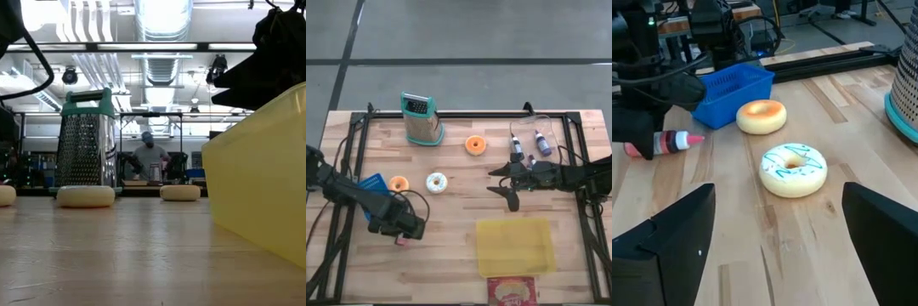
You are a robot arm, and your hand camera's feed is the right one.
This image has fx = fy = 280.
Not the length, the width: how wide is the plain glazed donut at (761, 116)?
1) 18.5 cm
2) 12.2 cm
3) 5.3 cm
4) 8.1 cm
4)
Tell me the width of the white-iced donut at (792, 170) in the real world.
1) 13.4 cm
2) 4.7 cm
3) 7.9 cm
3)
Let me know the depth of the plain glazed donut at (761, 116).
1) 14.5 cm
2) 25.1 cm
3) 43.3 cm
4) 8.4 cm
3)
Seen from the camera, which is farther off, the white-iced donut at (792, 170) or the pink-tipped bottle at (670, 142)?
1) the pink-tipped bottle
2) the white-iced donut
1)
